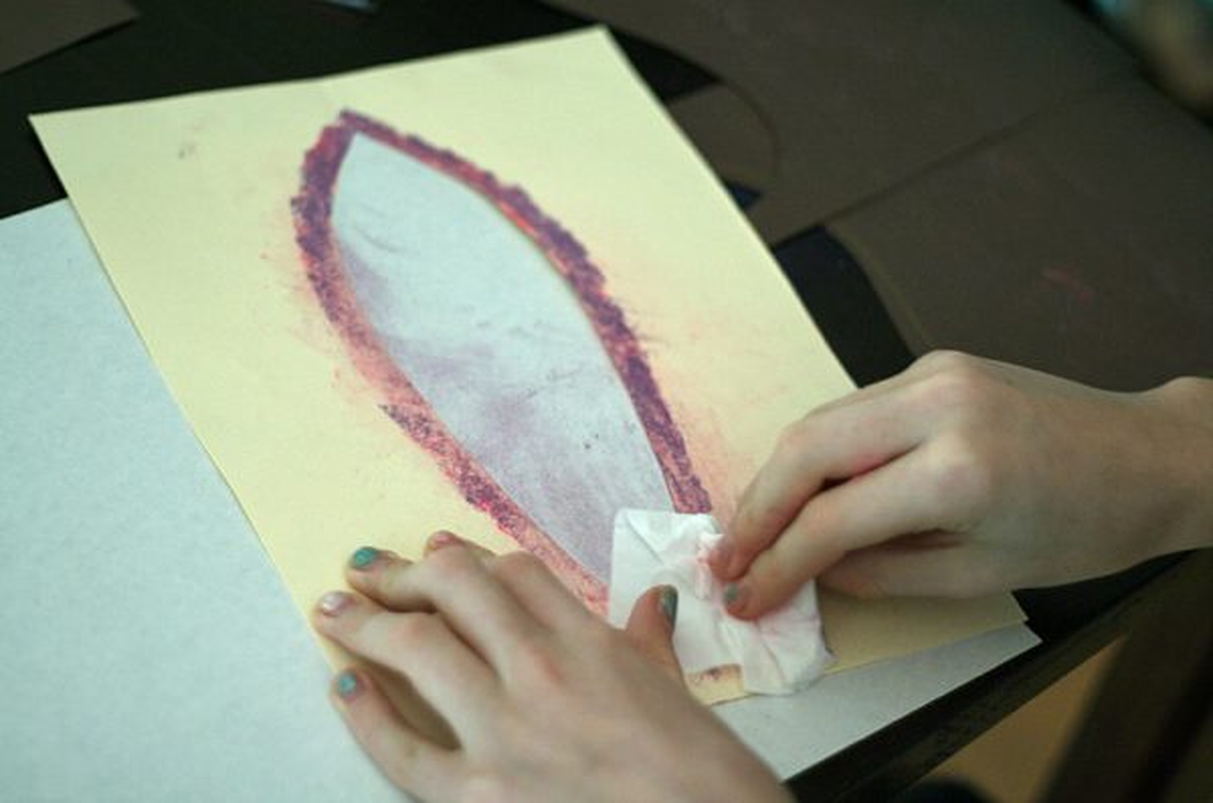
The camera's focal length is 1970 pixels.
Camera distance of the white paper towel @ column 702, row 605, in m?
around 0.517 m
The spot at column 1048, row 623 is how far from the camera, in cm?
around 53.8 cm
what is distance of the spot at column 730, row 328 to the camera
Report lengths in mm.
around 581 mm
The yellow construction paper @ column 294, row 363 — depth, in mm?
around 537 mm
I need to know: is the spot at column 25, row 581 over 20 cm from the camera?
yes
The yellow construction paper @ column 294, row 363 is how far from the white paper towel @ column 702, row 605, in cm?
around 13.0 cm
